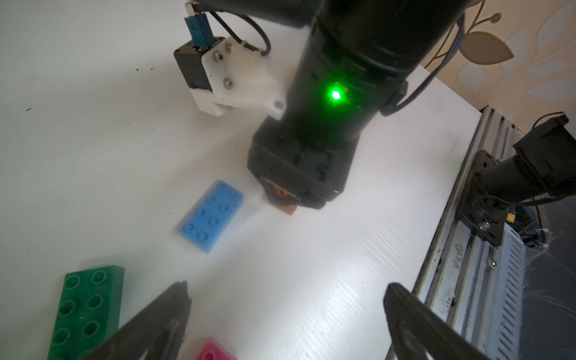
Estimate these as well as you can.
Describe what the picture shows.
Black robot arm parts, one with a glowing green light, are seen over and beside a white table with several colorful toy bricks on it.

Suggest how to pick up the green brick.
Grip it firmly by opposite sides.

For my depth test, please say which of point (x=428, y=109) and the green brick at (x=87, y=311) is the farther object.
point (x=428, y=109)

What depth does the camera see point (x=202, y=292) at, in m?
0.184 metres

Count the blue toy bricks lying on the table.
There is one blue toy brick on the table.

